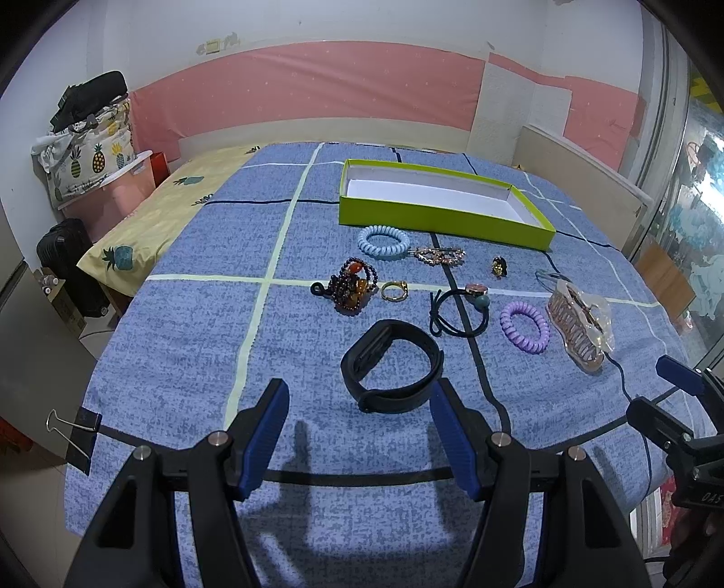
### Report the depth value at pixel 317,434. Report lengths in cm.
Estimated at 14.1 cm.

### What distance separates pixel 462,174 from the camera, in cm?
Pixel 462,174 sits about 37.8 cm away.

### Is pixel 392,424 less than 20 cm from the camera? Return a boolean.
True

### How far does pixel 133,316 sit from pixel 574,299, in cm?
Looks like 39.3 cm.

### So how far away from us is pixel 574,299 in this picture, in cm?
I'd say 19.5 cm.

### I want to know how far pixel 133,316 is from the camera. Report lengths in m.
That's 0.186 m.

